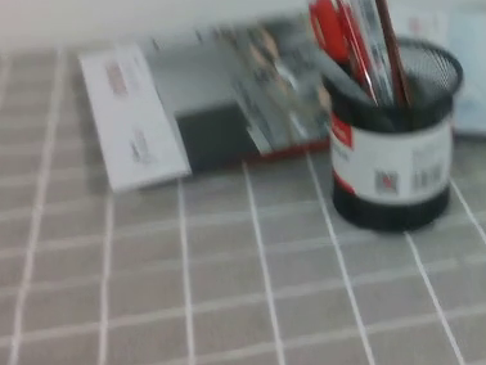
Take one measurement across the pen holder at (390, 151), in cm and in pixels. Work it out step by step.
Actual size ≈ 7.8 cm
Edges: (331, 136), (451, 136)
Size in the image = 451 - 331 = 120 px
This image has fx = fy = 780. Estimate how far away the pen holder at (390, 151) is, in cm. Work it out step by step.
Distance = focal length × actual size / size in the image = 780 × 7.8 / 120 = 50.7 cm
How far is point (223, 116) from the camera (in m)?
0.609
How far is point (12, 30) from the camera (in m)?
0.733
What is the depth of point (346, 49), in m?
0.505
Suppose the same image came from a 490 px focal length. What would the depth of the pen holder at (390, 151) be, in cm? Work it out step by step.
Distance = focal length × actual size / size in the image = 490 × 7.8 / 120 = 31.9 cm
